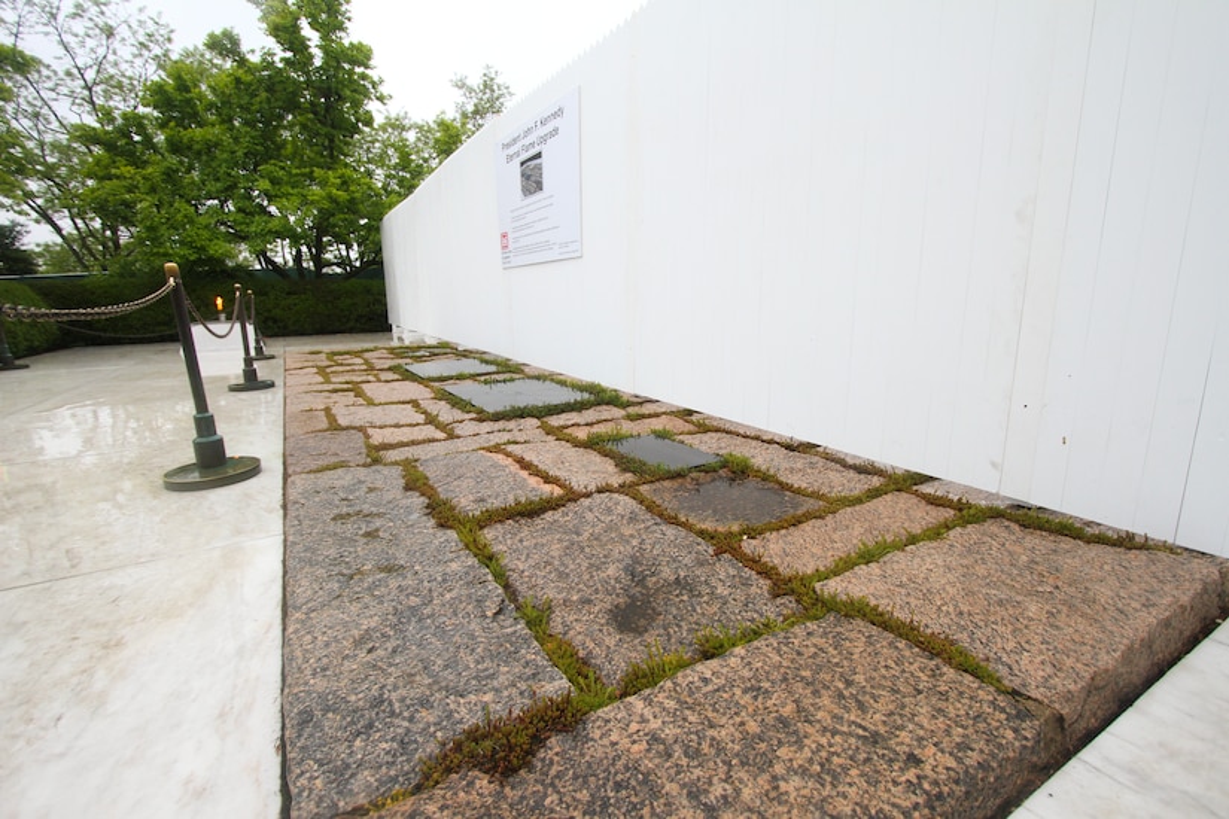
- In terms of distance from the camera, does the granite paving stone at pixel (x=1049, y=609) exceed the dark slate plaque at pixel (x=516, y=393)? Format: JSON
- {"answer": false}
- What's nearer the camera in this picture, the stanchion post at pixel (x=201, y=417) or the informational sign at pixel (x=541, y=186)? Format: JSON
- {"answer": "stanchion post"}
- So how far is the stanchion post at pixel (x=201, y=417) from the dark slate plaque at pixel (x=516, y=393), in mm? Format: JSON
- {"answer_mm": 1602}
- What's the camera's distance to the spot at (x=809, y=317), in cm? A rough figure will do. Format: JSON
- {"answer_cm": 237}
